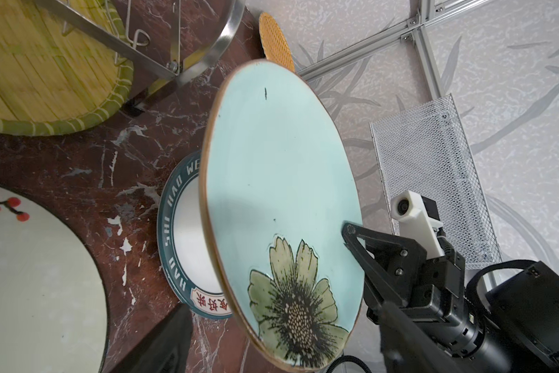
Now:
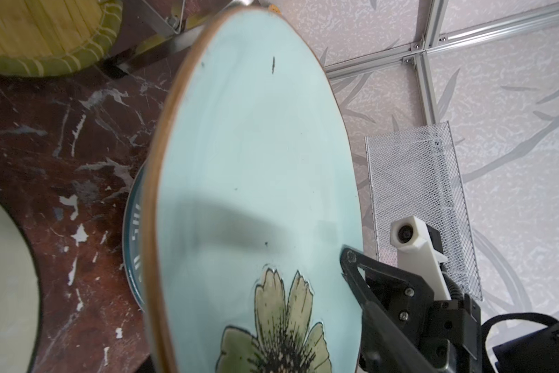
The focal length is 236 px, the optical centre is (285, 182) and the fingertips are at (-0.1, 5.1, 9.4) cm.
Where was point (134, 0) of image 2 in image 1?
[141, 59]
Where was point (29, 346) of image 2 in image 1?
[103, 331]
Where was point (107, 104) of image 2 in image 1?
[131, 139]
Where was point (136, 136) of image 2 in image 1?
[158, 160]
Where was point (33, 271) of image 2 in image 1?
[98, 276]
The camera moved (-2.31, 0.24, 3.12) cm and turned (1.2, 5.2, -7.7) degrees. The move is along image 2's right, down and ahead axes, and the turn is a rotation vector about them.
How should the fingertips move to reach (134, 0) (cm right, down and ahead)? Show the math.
Same point in image 1: (141, 59)
Lens distortion: small
Corrected for the turn = (141, 59) rotated by (-1.2, -5.2, 7.7) degrees = (131, 38)
Disparity in y = 38 − 0 = 38 px
Pixels from centre = 38 − 182 = -144 px
Depth = (focal length × move down − pixels from centre × move ahead) / disparity = (236 × 0.24 − (-144) × 3.12) / 38 = (56.64 − (-449.28)) / 38 = 505.92 / 38 = 13.3 cm
Right of the camera ≈ -8.5 cm
Down from the camera ≈ -9.6 cm
Offset = (right, down, depth) − fingertips = (-8.5, -9.6, 13.3) − (-0.1, 5.1, 9.4) = (-8.4, -14.7, 3.9) cm
Between the fingers? no
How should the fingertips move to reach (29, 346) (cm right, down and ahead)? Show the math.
Same point in image 1: (103, 331)
Lens distortion: small, but non-square pixels can throw off triangulation
Depth ≈ 12.8 cm
Right of the camera ≈ -14.0 cm
Down from the camera ≈ 8.4 cm
Offset = (right, down, depth) − fingertips = (-14.0, 8.4, 12.8) − (-0.1, 5.1, 9.4) = (-13.9, 3.3, 3.4) cm
Between the fingers? no
